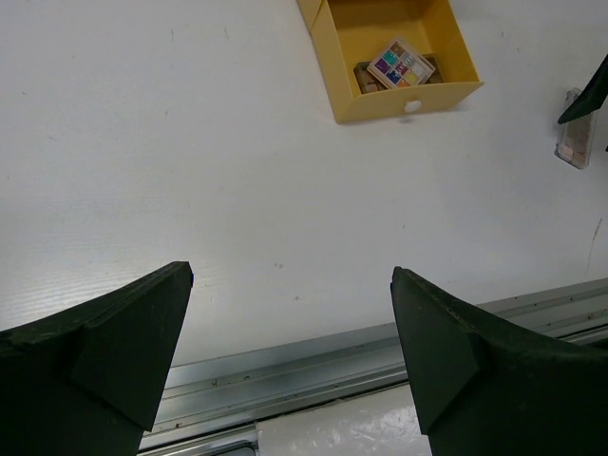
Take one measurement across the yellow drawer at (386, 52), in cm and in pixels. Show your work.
Actual span ≈ 19.3 cm
Endpoints: (319, 61), (464, 43)
Apparent span = sqrt((464 - 319)^2 + (61 - 43)^2) = 146 px
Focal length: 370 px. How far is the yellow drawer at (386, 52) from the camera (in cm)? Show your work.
Distance = focal length * actual span / apparent span = 370 * 19.3 / 146 = 48.9 cm
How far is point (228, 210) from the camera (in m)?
0.407
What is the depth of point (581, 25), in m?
0.640
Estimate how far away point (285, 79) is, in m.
0.463
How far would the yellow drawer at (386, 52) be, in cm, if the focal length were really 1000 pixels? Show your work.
Distance = focal length * actual span / apparent span = 1000 * 19.3 / 146 = 132.2 cm
